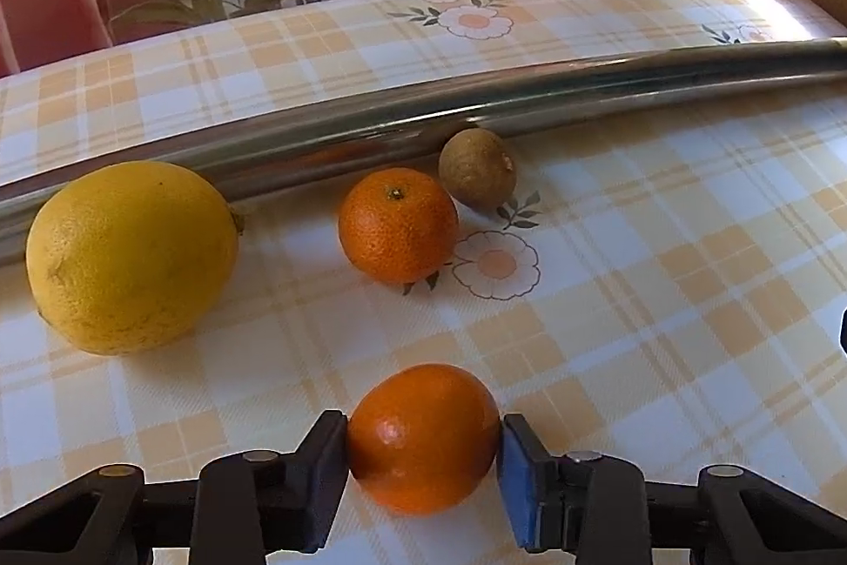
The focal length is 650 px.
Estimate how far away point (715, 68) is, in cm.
28.4
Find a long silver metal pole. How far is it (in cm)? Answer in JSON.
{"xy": [345, 133], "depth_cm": 22.2}
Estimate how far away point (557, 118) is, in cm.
25.7
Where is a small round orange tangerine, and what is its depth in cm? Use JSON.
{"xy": [425, 438], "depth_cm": 13.1}
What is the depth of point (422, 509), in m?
0.135
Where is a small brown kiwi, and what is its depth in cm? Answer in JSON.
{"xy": [477, 168], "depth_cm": 22.0}
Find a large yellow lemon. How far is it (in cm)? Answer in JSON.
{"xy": [133, 268], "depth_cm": 15.8}
